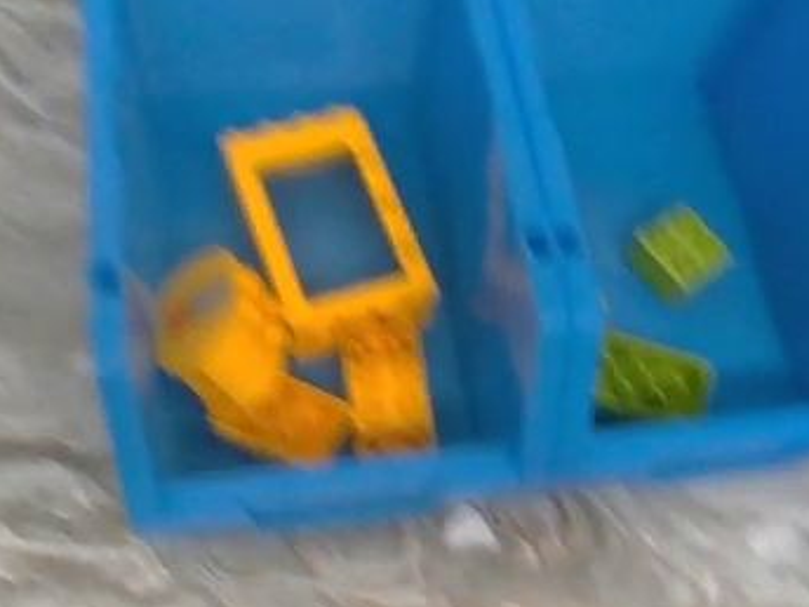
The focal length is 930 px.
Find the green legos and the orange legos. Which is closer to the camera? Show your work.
Green legos: at (680, 250), depth ≈ 41.8 cm
Orange legos: at (252, 368), depth ≈ 35.4 cm
Comparison: 35.4 < 41.8
Closer to the camera: orange legos
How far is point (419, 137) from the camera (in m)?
0.442
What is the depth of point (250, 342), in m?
0.352
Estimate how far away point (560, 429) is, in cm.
32.7
